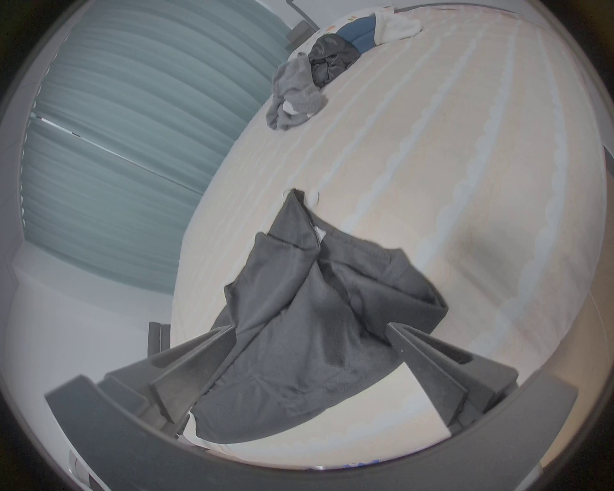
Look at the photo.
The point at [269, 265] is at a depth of 220 millimeters.
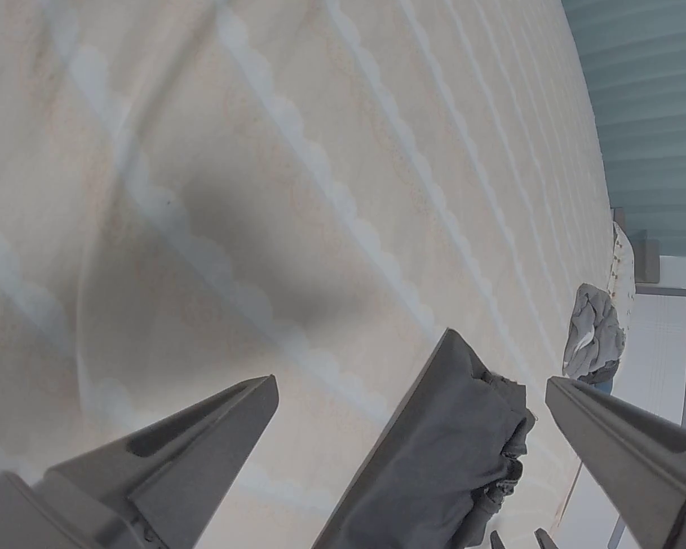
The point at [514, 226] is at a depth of 307 millimeters.
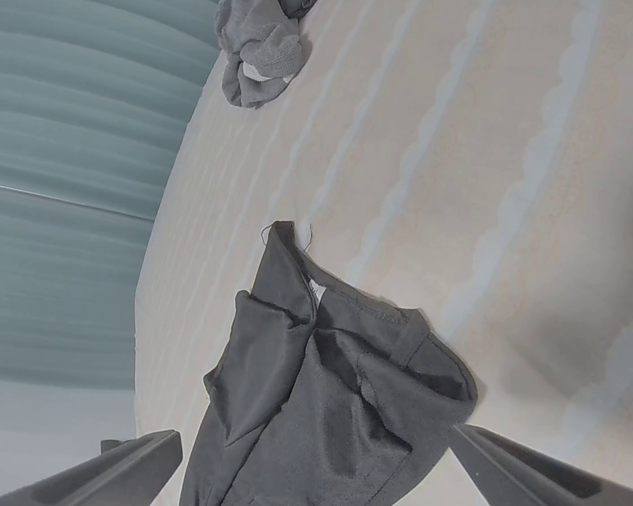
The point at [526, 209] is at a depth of 121 millimeters.
